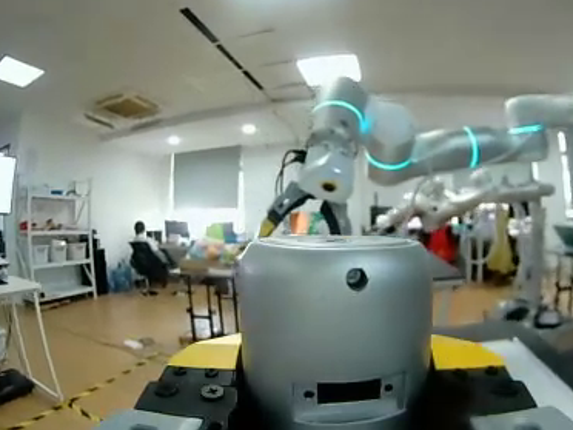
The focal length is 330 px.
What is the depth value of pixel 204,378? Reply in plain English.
Looks like 0.08 metres.
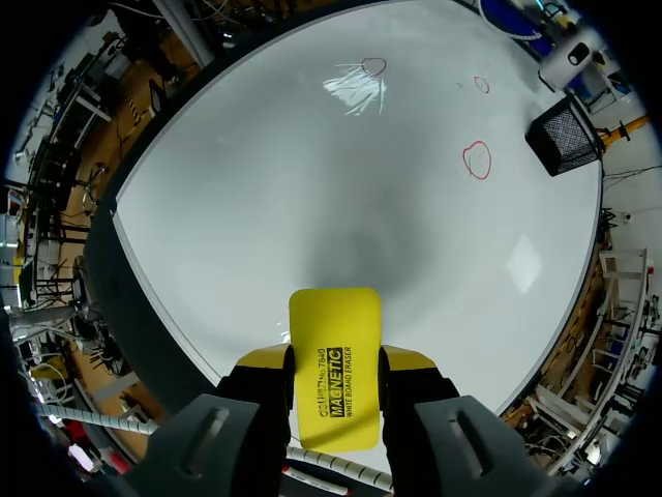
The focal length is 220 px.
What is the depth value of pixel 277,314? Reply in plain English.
Looks like 0.18 metres.
